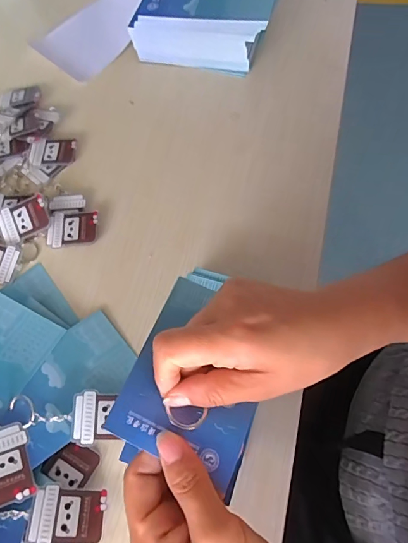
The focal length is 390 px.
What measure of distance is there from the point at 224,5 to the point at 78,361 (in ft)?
1.227

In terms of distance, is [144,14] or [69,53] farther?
[69,53]

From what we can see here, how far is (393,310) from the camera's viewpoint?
9.60 inches

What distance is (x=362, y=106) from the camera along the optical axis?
5.579 feet

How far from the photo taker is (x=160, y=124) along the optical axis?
44.2 centimetres

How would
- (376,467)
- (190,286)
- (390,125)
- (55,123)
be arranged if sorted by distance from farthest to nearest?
(390,125), (55,123), (376,467), (190,286)

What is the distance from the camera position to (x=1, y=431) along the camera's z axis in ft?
0.903

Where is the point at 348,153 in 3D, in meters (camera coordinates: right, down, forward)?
(0.595, -0.490, 1.741)

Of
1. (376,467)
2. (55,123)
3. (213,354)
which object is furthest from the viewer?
(55,123)

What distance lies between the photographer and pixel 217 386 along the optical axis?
8.53 inches

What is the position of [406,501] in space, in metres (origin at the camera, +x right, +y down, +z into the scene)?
(0.156, 0.181, 0.314)

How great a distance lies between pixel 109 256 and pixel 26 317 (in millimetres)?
94

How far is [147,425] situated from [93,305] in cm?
16.1

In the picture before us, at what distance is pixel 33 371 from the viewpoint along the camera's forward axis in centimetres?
30.5

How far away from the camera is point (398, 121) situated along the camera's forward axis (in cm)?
171.0

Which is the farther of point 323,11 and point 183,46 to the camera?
point 323,11

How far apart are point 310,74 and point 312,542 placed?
0.519 meters

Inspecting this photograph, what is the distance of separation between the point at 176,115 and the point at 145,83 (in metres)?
0.065

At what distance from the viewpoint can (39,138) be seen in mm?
429

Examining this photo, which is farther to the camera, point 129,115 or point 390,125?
point 390,125

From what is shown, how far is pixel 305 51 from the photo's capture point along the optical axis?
470 millimetres

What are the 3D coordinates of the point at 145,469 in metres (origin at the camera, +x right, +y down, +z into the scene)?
(-0.034, 0.111, 0.210)

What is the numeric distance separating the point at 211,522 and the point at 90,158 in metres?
0.368
